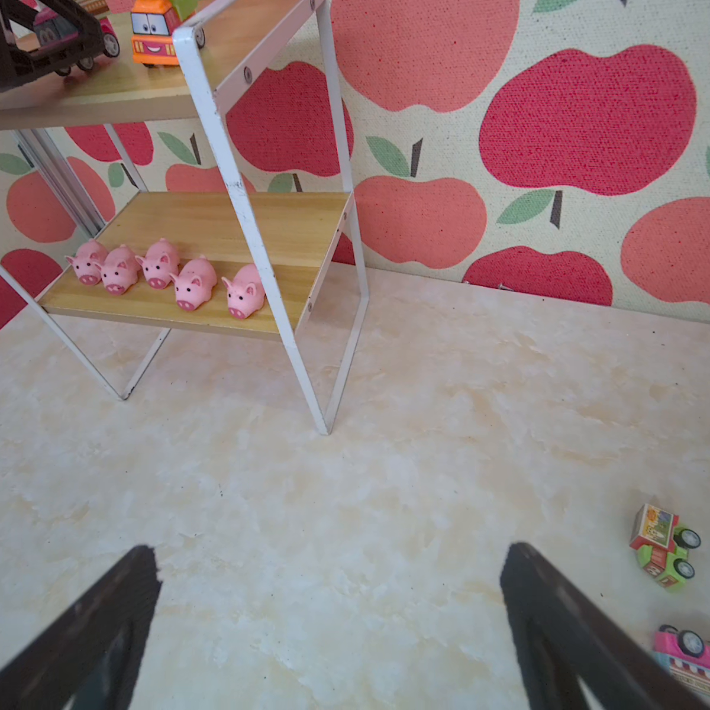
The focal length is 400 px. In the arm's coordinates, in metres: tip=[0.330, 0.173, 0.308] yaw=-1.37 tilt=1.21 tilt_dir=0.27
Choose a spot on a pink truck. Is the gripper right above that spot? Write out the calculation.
Pink truck: pixel (708, 667)
Spot straight below the gripper: (388, 672)
Offset right in the picture ~ 0.215 m
Offset up in the picture ~ -0.003 m
Picture right, in the arm's axes = (cos(yaw), sin(yaw)) = (cos(-1.37), sin(-1.37)) = (0.199, -0.980)
Picture up, in the arm's axes = (-sin(yaw), cos(yaw)) = (0.980, 0.199)
Move = offset right * picture right + offset up * picture up = 0.215 * (0.199, -0.980) + (-0.003) * (0.980, 0.199) = (0.040, -0.211) m
Goal = tip + move = (0.330, 0.173) + (0.040, -0.211) = (0.370, -0.038) m
Distance to move = sqrt(0.040**2 + (-0.211)**2) = 0.215 m
Lined up (within 0.02 m)? 0.215 >= 0.02, so no
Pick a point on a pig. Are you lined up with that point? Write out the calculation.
Pig: pixel (247, 291)
Spot straight below the gripper: (388, 672)
Offset right in the picture ~ -0.084 m
Offset up in the picture ~ 0.221 m
Picture right, in the arm's axes = (cos(yaw), sin(yaw)) = (cos(-1.37), sin(-1.37)) = (0.199, -0.980)
Picture up, in the arm's axes = (-sin(yaw), cos(yaw)) = (0.980, 0.199)
Move = offset right * picture right + offset up * picture up = -0.084 * (0.199, -0.980) + 0.221 * (0.980, 0.199) = (0.200, 0.126) m
Goal = tip + move = (0.330, 0.173) + (0.200, 0.126) = (0.530, 0.299) m
Distance to move = sqrt(0.200**2 + 0.126**2) = 0.236 m
Lined up (within 0.02 m)? 0.236 >= 0.02, so no
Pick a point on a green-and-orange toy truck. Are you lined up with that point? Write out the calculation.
Green-and-orange toy truck: pixel (664, 541)
Spot straight below the gripper: (388, 672)
Offset right in the picture ~ 0.225 m
Offset up in the picture ~ 0.071 m
Picture right, in the arm's axes = (cos(yaw), sin(yaw)) = (cos(-1.37), sin(-1.37)) = (0.199, -0.980)
Picture up, in the arm's axes = (-sin(yaw), cos(yaw)) = (0.980, 0.199)
Move = offset right * picture right + offset up * picture up = 0.225 * (0.199, -0.980) + 0.071 * (0.980, 0.199) = (0.114, -0.206) m
Goal = tip + move = (0.330, 0.173) + (0.114, -0.206) = (0.444, -0.033) m
Distance to move = sqrt(0.114**2 + (-0.206)**2) = 0.235 m
Lined up (within 0.02 m)? 0.235 >= 0.02, so no
